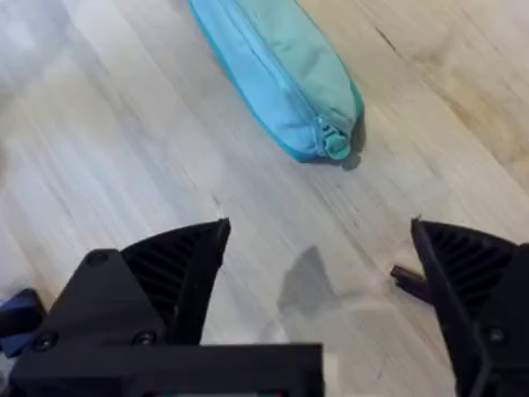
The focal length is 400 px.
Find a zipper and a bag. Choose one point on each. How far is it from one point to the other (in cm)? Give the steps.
Zipper: pixel (331, 139), depth ≈ 29.7 cm
Bag: pixel (274, 53), depth ≈ 28.2 cm
Gap in the image plane ≈ 7.1 cm
Depth gap = 29.7 - 28.2 = 1.5 cm
Total distance = √(gap in the image plane² + depth gap²) = √(7.1² + 1.5²) = 7.3 cm
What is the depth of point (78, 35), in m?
0.42
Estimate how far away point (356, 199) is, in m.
0.35
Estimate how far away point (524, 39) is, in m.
0.34
